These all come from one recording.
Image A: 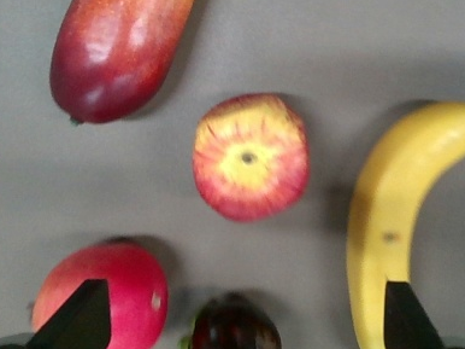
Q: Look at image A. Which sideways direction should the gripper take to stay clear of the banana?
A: Left
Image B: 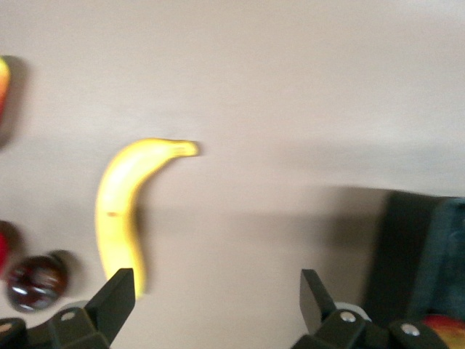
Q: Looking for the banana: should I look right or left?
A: Left
